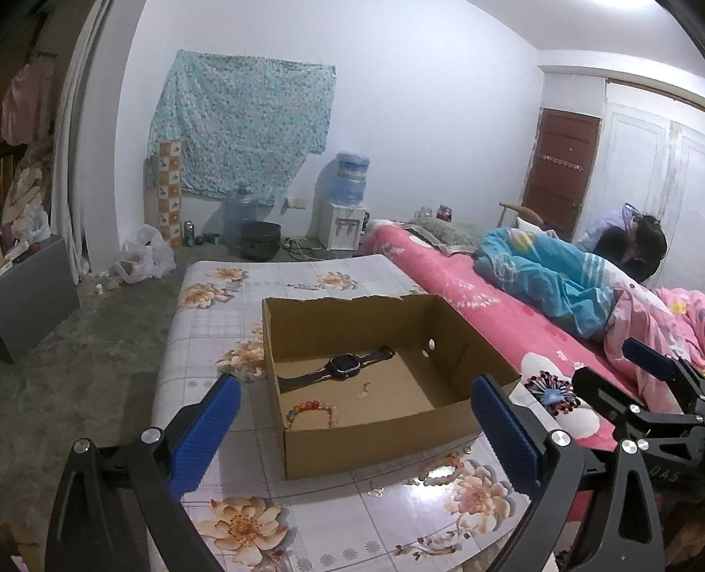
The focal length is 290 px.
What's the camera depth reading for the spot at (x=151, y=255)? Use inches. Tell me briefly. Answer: Somewhere near 53.5 inches.
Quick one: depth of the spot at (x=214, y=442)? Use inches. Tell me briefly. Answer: Somewhere near 3.1 inches.
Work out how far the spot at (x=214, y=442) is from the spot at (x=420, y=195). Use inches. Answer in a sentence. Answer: The distance is about 99.1 inches.
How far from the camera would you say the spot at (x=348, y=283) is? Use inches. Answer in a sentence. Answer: I'd say 27.9 inches.
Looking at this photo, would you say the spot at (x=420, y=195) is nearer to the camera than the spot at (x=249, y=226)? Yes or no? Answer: no
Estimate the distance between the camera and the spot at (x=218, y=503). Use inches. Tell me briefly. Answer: Depth: 8.2 inches.
